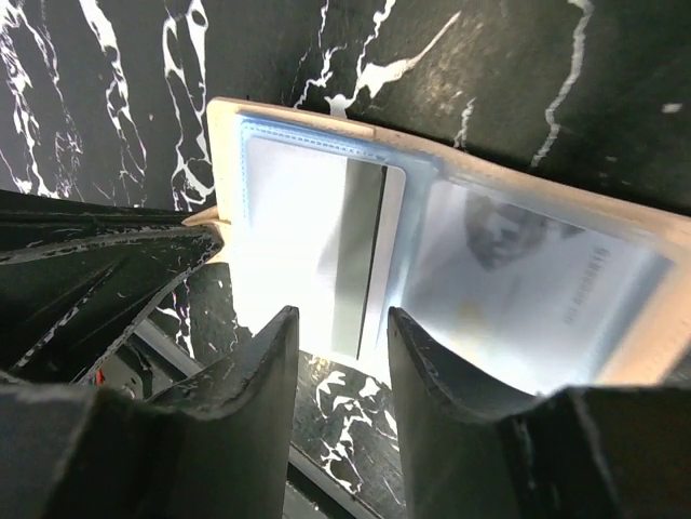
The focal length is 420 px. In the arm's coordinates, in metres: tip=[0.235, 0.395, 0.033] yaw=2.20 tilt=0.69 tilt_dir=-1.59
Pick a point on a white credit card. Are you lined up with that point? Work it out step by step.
White credit card: pixel (373, 260)
Where the gripper would land if lowered vertically: (363, 303)
Error right in the picture ≈ 0.004 m
Error up in the picture ≈ 0.019 m
Picture right, in the arm's axes = (cos(yaw), sin(yaw)) = (cos(2.20), sin(2.20)) = (-0.589, 0.808)
Picture up, in the arm's axes = (-sin(yaw), cos(yaw)) = (-0.808, -0.589)
Move = error right × picture right + error up × picture up = 0.004 × (-0.589, 0.808) + 0.019 × (-0.808, -0.589) = (-0.018, -0.008) m
Goal = tip + move = (0.235, 0.395) + (-0.018, -0.008) = (0.217, 0.387) m
Distance to move = √((-0.018)² + (-0.008)²) = 0.01970 m
Lined up (within 0.02 m)? 0.01970 < 0.02, so yes
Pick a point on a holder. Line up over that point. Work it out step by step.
Holder: pixel (561, 291)
Where the gripper would land if lowered vertically: (363, 303)
Error right in the picture ≈ 0.064 m
Error up in the picture ≈ 0.023 m
Picture right, in the arm's axes = (cos(yaw), sin(yaw)) = (cos(2.20), sin(2.20)) = (-0.589, 0.808)
Picture up, in the arm's axes = (-sin(yaw), cos(yaw)) = (-0.808, -0.589)
Move = error right × picture right + error up × picture up = 0.064 × (-0.589, 0.808) + 0.023 × (-0.808, -0.589) = (-0.056, 0.038) m
Goal = tip + move = (0.235, 0.395) + (-0.056, 0.038) = (0.179, 0.433) m
Distance to move = √((-0.056)² + 0.038²) = 0.068 m
Lined up to begin with (within 0.02 m)? 0.068 ≥ 0.02, so no
